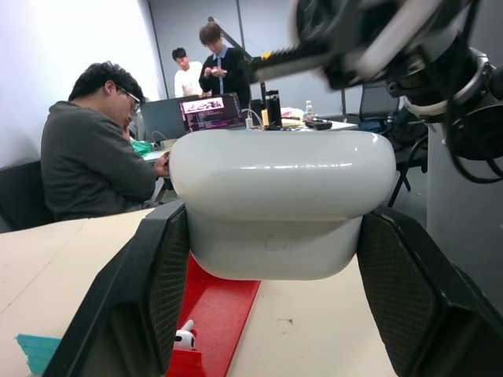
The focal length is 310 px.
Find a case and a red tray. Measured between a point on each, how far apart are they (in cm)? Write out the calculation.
Case: at (282, 205), depth: about 7.5 cm
Red tray: at (223, 307), depth: about 28.6 cm
Offset across the image: about 11.1 cm
Depth offset = 28.6 - 7.5 = 21.1 cm
Distance = sqrt(offset across the image^2 + depth offset^2) = sqrt(11.1^2 + 21.1^2) = 23.8 cm
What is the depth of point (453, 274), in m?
0.061
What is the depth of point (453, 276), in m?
0.061
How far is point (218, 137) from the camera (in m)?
0.081
